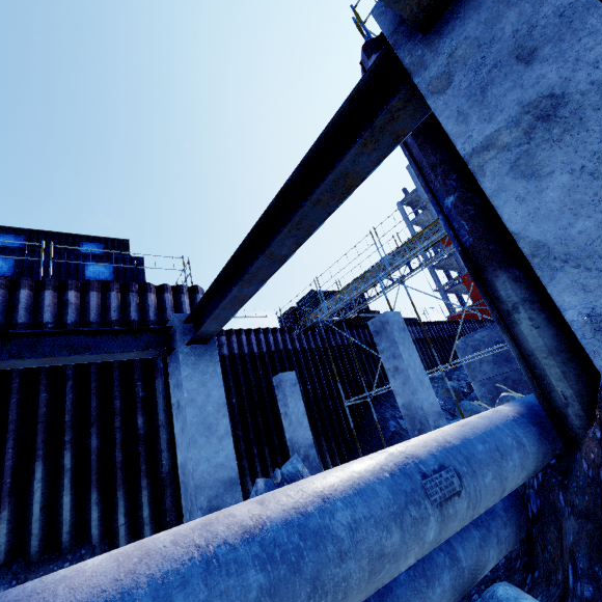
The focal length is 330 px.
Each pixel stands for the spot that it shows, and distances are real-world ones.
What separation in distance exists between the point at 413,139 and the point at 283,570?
4.85m

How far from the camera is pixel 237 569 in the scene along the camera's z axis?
154 cm

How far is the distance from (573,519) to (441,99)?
11.9ft

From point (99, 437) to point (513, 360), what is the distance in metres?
12.4

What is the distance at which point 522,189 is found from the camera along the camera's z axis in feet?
4.43

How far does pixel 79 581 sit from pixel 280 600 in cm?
86

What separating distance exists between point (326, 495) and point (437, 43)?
2537mm

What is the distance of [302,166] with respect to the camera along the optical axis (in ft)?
9.12

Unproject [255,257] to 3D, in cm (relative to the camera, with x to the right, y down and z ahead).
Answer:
(-51, -48, 363)

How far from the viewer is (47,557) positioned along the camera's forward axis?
6447mm

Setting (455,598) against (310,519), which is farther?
(455,598)

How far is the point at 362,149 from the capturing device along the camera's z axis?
2304 millimetres

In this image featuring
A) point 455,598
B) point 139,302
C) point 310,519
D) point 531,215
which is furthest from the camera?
point 139,302

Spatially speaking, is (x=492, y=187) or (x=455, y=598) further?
(x=455, y=598)

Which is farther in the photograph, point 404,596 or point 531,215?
point 404,596

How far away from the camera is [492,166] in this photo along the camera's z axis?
1.44 metres

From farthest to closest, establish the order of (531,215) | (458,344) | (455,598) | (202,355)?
(458,344), (202,355), (455,598), (531,215)

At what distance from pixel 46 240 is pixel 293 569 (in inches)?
654

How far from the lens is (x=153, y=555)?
150 cm

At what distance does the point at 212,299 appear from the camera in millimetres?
4595

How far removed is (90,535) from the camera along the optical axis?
6934mm

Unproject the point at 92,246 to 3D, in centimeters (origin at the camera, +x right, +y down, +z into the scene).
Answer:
(-946, -249, 1464)

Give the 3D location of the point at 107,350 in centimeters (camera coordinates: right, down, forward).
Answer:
(-273, 68, 460)
